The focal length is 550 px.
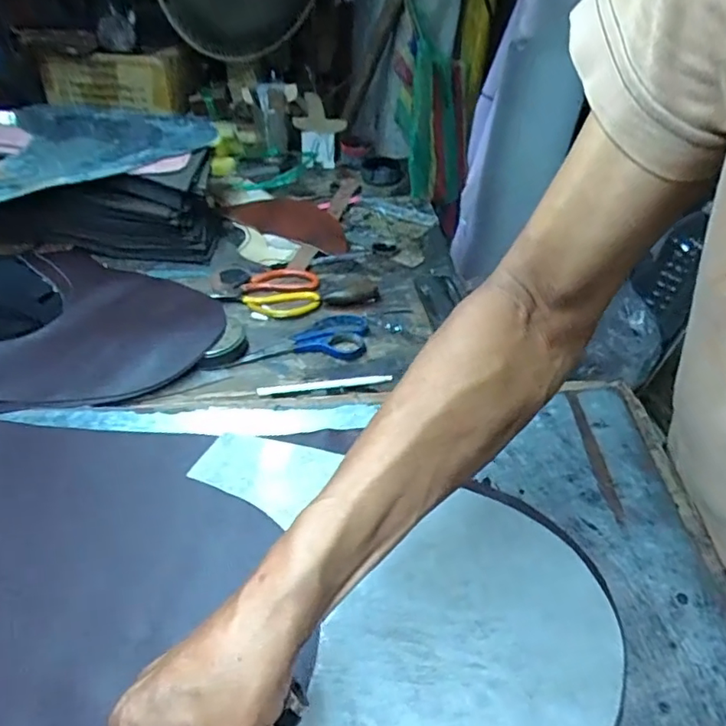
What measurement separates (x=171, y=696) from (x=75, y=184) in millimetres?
656

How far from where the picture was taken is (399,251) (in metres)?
0.848

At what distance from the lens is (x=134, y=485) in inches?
18.61

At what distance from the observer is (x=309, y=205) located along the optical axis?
0.963 meters

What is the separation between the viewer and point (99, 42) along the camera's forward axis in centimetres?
97.1

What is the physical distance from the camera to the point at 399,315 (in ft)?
2.271

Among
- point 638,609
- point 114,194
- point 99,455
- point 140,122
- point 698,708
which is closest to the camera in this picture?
point 698,708

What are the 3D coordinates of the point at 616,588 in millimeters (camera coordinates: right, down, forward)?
(184, 163, 397)

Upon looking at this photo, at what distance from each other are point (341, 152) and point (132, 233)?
476 mm

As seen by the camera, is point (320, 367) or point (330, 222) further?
point (330, 222)

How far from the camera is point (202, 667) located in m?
0.254

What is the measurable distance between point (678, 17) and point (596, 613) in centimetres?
35.3

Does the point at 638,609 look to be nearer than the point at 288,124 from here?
Yes

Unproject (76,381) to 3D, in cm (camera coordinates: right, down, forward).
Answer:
(-29.5, 1.9, 56.6)

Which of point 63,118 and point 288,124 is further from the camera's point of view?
point 288,124

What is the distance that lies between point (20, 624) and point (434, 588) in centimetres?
29.4

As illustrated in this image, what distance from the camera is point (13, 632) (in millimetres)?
381

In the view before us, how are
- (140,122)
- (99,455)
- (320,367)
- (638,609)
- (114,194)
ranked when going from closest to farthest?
(638,609) < (99,455) < (320,367) < (114,194) < (140,122)

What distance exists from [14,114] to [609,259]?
86.2 centimetres

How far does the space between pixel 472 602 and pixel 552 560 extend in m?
0.071

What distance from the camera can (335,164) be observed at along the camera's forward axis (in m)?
1.089

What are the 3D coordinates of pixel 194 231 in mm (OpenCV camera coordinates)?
(-246, -192, 801)

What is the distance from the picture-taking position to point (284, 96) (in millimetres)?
1022
